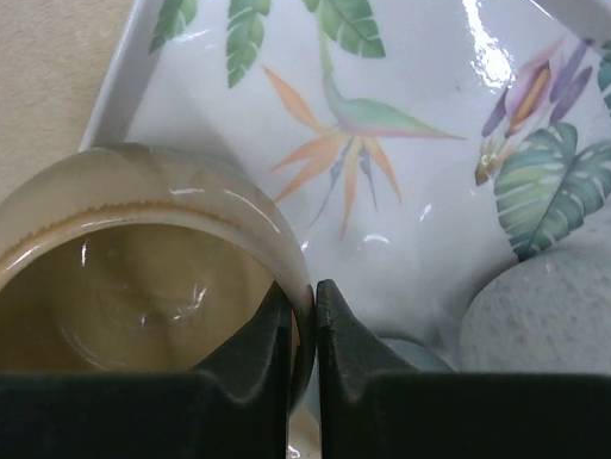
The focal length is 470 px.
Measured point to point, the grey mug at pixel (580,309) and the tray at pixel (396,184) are 8.4 cm apart.
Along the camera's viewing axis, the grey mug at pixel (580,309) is 17.3 cm out.
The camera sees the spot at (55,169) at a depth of 12.5 cm.
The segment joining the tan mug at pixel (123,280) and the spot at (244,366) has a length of 10.6 cm.
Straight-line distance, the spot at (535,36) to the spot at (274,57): 9.0 cm.
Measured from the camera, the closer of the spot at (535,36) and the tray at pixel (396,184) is the spot at (535,36).
